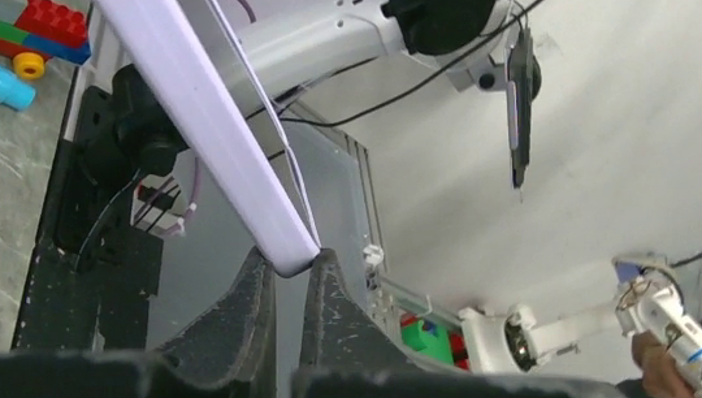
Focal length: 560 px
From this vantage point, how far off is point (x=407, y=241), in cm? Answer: 181
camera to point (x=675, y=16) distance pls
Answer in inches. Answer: 45
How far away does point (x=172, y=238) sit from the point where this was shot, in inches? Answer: 24
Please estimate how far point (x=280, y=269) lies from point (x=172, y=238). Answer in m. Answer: 0.51
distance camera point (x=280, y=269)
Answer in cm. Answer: 12
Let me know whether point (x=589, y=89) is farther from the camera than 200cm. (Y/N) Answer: N
